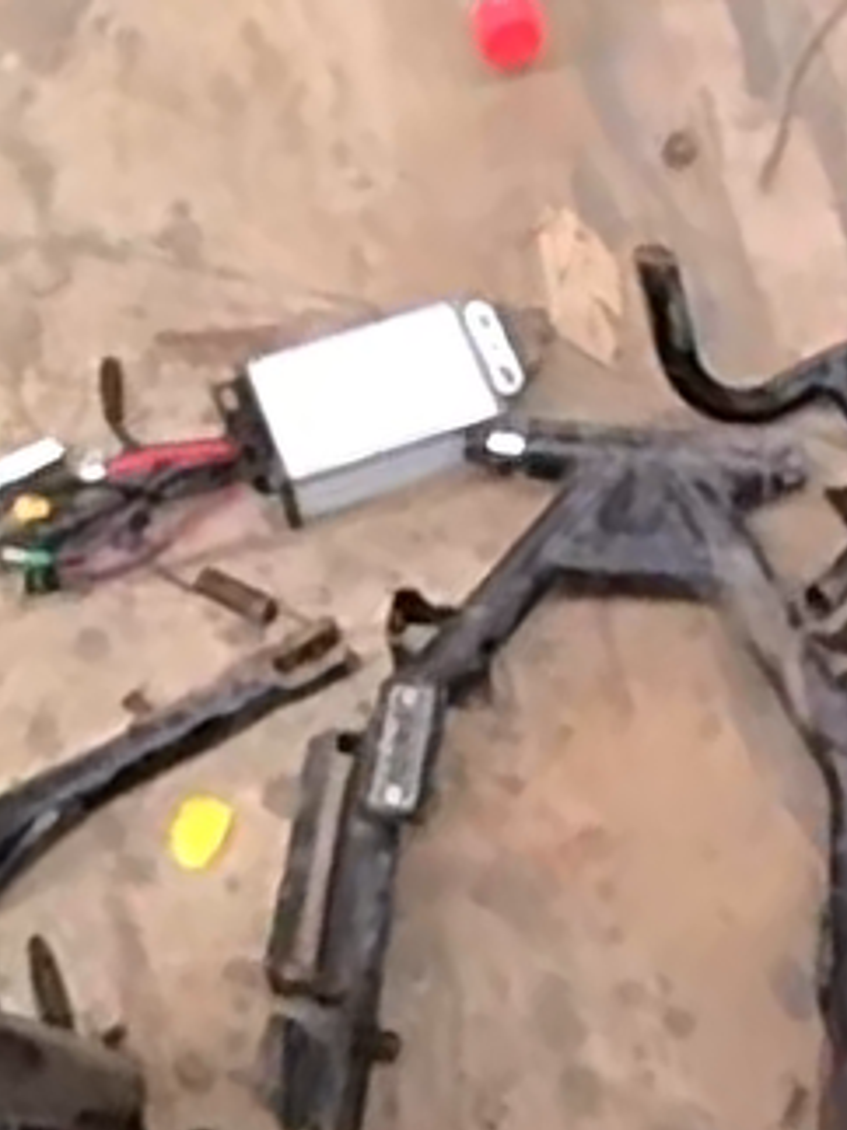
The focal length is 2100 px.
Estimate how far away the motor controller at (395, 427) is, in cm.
93.3
